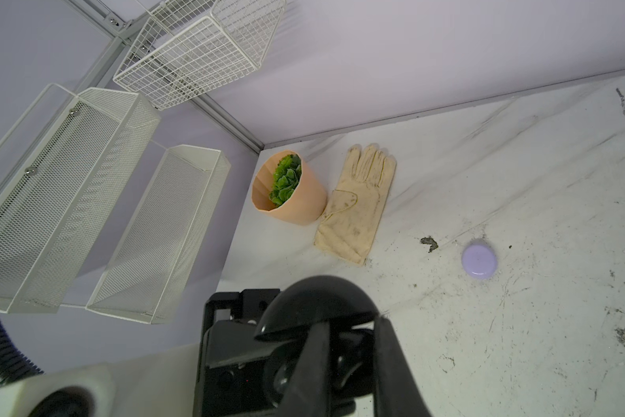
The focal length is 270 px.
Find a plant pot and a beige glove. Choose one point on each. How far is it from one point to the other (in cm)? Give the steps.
Plant pot: at (302, 209), depth ≈ 55.5 cm
Beige glove: at (347, 229), depth ≈ 56.1 cm
Gap in the image plane ≈ 10.1 cm
Depth gap = 56.1 − 55.5 = 0.6 cm
Total distance = √(gap in the image plane² + depth gap²) = √(10.1² + 0.6²) = 10.1 cm
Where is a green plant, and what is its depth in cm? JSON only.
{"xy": [286, 176], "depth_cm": 53.9}
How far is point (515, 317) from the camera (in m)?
0.375
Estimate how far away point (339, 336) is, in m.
0.094
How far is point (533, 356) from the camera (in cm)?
34.9
